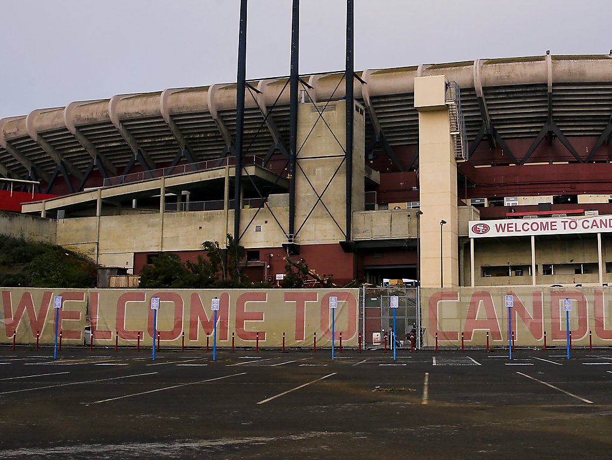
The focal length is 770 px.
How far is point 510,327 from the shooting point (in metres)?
30.2

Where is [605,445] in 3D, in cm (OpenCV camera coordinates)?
(362, 262, 917)

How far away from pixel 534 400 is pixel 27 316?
27280 mm

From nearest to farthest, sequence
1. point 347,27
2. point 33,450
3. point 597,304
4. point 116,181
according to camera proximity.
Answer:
point 33,450, point 597,304, point 347,27, point 116,181

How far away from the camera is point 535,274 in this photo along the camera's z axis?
53.2 meters

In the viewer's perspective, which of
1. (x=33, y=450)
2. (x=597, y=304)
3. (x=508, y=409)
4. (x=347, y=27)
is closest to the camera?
(x=33, y=450)

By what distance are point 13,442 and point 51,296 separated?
87.7 ft

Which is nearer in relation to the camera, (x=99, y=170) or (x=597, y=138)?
(x=597, y=138)

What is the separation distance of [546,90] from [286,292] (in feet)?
112

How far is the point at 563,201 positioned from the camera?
61.1 meters

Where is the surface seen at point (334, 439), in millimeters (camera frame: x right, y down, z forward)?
(391, 2681, 10215)

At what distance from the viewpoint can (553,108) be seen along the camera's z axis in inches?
2394

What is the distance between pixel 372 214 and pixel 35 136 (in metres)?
36.1

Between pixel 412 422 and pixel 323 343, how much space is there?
22.7 metres

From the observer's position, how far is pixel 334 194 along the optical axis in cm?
5777

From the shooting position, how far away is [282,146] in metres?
67.5

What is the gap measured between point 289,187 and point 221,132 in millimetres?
13282

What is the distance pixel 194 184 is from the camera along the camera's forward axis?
6349 cm

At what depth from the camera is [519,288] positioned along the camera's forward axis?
3497cm

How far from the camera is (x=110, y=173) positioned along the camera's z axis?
78.2 m

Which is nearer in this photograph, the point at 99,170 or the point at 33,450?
the point at 33,450

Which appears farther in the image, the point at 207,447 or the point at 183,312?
the point at 183,312

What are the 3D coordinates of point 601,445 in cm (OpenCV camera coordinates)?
(356, 261, 913)
